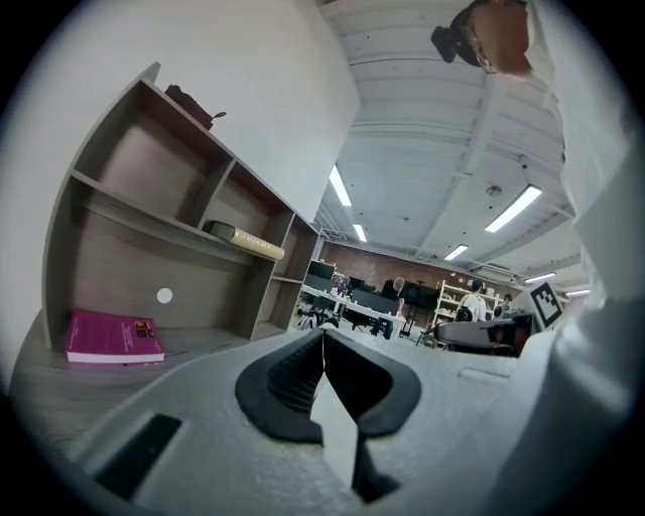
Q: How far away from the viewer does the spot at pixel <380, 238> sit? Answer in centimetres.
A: 459 cm
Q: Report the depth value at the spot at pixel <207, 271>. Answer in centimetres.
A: 46 cm
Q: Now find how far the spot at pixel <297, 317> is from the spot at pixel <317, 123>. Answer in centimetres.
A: 330 cm
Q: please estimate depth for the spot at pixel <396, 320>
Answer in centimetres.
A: 230 cm
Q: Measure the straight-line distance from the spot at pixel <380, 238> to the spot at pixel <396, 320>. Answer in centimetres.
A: 287 cm
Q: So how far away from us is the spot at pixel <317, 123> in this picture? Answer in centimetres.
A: 76 cm
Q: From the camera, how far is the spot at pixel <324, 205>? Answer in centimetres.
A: 374 cm
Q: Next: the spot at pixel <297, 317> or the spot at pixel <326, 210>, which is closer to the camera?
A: the spot at pixel <297, 317>
